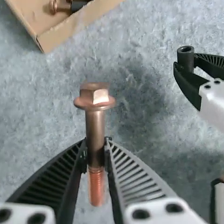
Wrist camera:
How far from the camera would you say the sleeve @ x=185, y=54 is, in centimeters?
About 23.2 centimeters.
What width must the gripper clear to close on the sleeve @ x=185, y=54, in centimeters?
That'd be about 1.8 centimeters.
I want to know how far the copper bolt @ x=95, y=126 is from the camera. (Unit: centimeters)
The camera is 11.6 centimeters from the copper bolt @ x=95, y=126.
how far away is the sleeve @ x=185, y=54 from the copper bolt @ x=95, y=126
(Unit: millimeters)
About 166 millimeters apart.
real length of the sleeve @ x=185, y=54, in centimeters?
I'd put the sleeve @ x=185, y=54 at 2.7 centimeters.
